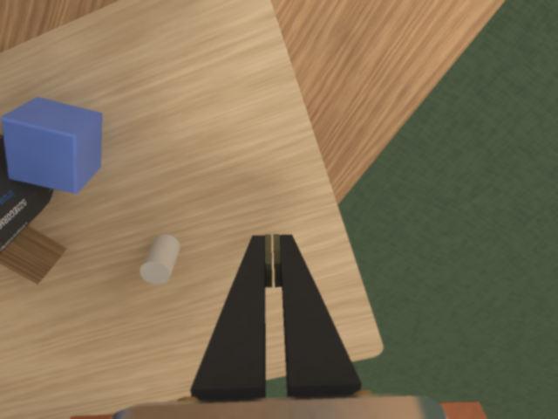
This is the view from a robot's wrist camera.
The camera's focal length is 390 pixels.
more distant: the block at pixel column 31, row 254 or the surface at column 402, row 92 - the block at pixel column 31, row 254
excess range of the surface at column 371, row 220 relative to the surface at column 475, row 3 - 115cm
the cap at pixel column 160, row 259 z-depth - 23cm
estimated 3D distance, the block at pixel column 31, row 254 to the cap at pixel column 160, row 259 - 8cm
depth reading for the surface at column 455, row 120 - 114cm
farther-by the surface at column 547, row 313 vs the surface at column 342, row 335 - 127cm
